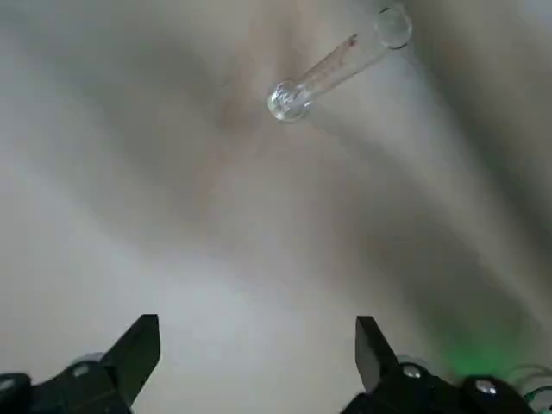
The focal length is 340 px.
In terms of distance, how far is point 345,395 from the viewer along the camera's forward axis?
53.7 cm

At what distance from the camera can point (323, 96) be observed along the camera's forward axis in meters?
0.48

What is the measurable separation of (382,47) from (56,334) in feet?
1.56

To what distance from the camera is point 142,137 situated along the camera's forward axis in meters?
0.42

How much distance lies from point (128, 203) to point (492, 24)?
2.086 ft

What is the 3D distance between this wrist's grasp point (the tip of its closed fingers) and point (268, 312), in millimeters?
345

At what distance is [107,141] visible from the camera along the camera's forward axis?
0.41 m

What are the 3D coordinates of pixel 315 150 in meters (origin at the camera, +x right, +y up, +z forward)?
(0.054, 0.089, 0.484)

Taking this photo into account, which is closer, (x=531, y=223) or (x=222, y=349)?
(x=222, y=349)

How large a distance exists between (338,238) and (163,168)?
0.27 m

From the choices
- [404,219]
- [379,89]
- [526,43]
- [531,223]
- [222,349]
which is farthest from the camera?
[531,223]

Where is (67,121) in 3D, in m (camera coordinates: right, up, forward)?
(-0.249, 0.108, 0.394)

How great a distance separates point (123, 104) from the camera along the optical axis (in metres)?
0.41

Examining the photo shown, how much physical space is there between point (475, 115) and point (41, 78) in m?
0.63

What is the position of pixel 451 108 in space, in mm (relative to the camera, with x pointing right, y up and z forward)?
(285, 170, 544)

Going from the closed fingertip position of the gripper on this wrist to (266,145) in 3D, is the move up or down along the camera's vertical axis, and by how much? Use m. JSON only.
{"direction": "up", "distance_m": 0.143}

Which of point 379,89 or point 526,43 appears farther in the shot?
point 526,43

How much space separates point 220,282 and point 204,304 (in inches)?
1.42

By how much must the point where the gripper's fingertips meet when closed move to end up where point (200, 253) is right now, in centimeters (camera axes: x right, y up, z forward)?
(-9.5, -0.5, 29.5)

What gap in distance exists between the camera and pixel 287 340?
49.9 centimetres

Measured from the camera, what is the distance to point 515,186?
596 mm

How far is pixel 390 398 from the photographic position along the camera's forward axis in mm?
81

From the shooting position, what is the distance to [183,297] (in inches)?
17.74

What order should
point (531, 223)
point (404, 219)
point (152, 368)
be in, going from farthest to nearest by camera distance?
point (531, 223), point (404, 219), point (152, 368)

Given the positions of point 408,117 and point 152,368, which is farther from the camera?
point 408,117

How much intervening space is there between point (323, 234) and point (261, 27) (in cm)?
30.0

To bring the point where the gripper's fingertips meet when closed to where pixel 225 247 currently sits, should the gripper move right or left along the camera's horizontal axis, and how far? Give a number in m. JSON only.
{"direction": "left", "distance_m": 0.063}
